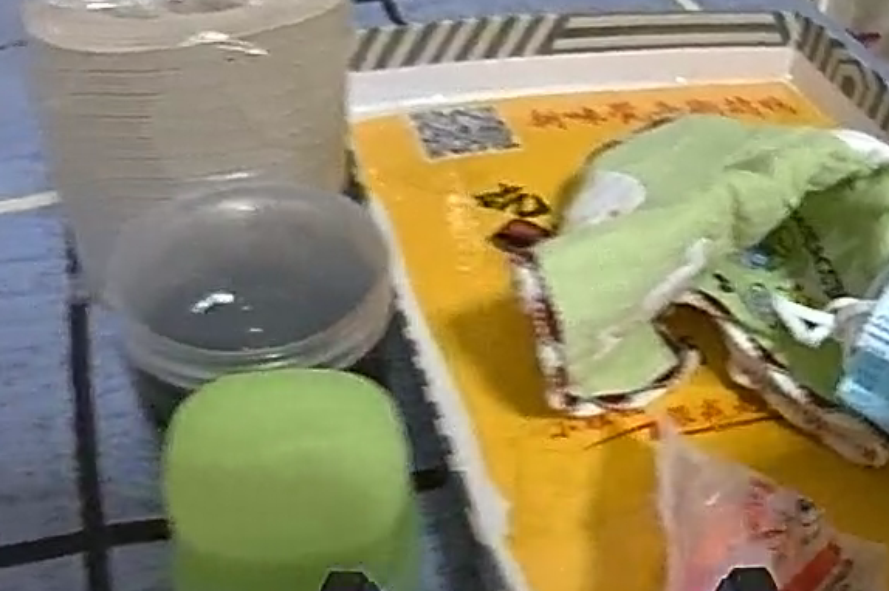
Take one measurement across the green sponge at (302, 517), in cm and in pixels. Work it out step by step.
True span ≈ 4.7 cm
Edges: (170, 533), (416, 505)
Apparent span = √((416 - 170)² + (533 - 505)²) = 248 px
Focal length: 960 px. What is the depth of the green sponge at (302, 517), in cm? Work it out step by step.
Depth = focal length × true span / apparent span = 960 × 4.7 / 248 = 18.2 cm
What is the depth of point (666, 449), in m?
0.232
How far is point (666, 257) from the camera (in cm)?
22.9
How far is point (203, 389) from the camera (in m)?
0.189
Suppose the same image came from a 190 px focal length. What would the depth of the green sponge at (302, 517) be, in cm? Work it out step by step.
Depth = focal length × true span / apparent span = 190 × 4.7 / 248 = 3.6 cm
